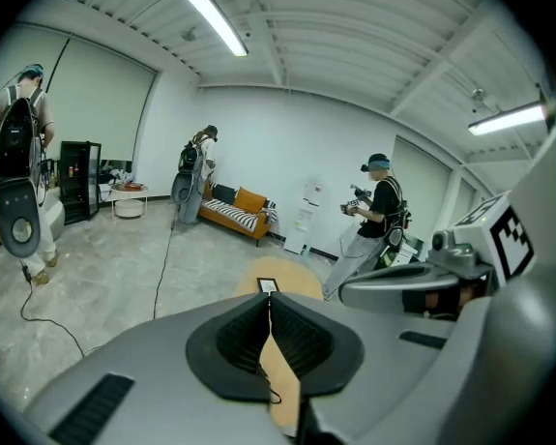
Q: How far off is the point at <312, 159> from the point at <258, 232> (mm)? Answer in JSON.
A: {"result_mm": 1531}
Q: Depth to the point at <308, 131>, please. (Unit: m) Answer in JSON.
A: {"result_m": 2.276}
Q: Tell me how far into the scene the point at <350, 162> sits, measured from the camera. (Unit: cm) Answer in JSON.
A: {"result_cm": 225.1}
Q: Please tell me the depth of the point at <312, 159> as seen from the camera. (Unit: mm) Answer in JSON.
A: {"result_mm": 2360}
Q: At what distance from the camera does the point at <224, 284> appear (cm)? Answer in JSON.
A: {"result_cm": 126.5}
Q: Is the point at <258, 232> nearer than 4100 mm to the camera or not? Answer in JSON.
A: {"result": true}
